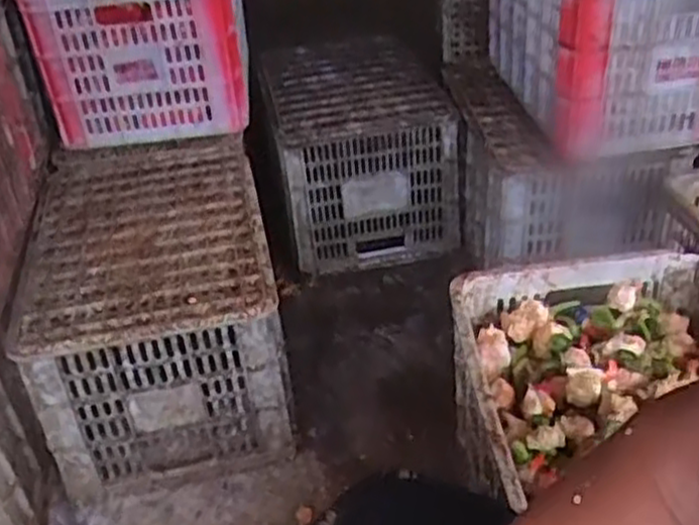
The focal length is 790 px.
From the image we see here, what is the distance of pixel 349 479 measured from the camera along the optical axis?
46.32 inches

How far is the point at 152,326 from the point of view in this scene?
101.3 cm

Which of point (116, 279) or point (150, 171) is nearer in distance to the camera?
point (116, 279)

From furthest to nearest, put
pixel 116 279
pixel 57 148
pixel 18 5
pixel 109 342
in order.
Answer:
1. pixel 57 148
2. pixel 18 5
3. pixel 116 279
4. pixel 109 342

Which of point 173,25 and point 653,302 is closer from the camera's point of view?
point 653,302

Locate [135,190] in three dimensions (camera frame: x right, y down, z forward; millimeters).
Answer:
(-356, -120, 1329)

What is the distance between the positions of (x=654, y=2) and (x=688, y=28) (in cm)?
8.9

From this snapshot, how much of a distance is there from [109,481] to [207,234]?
37.7 centimetres

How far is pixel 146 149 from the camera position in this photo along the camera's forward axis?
145.1cm

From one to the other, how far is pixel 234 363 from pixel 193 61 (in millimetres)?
590

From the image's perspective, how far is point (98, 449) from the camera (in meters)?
1.09

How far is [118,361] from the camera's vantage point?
1027 millimetres

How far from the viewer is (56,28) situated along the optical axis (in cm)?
133.4

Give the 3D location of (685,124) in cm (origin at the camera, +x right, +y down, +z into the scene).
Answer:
(52.7, -21.6, 124.4)

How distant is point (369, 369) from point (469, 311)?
0.33 metres

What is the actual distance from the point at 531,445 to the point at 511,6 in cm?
92.7

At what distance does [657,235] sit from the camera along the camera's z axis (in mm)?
1423

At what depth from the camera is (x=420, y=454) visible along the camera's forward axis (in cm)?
119.9

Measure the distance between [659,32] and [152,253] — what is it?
795 mm

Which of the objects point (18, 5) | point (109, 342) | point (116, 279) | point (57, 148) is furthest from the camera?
point (57, 148)

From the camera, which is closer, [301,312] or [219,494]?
[219,494]

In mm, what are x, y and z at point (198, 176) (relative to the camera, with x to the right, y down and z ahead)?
(-256, -146, 1348)

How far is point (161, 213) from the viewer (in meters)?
1.25
